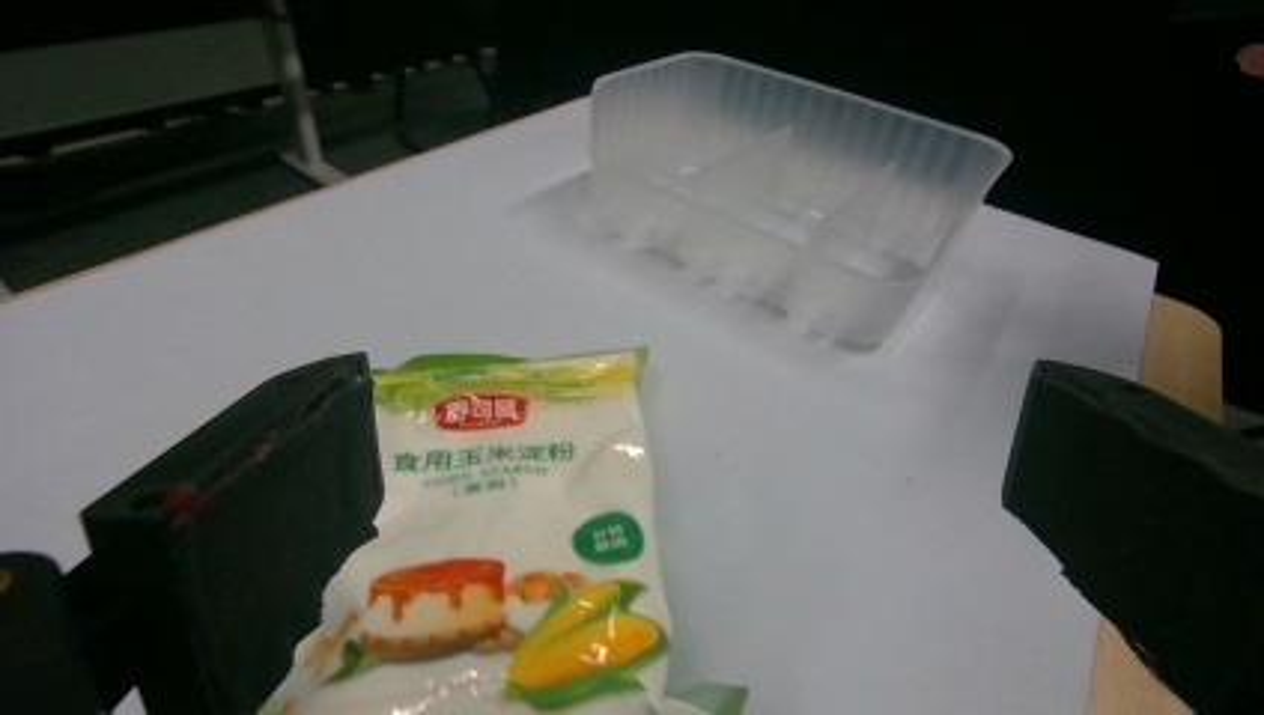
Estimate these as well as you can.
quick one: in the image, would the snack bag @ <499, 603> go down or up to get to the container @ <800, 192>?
up
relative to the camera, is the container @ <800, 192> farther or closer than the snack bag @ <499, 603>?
farther
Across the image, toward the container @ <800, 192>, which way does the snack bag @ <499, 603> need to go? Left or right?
right
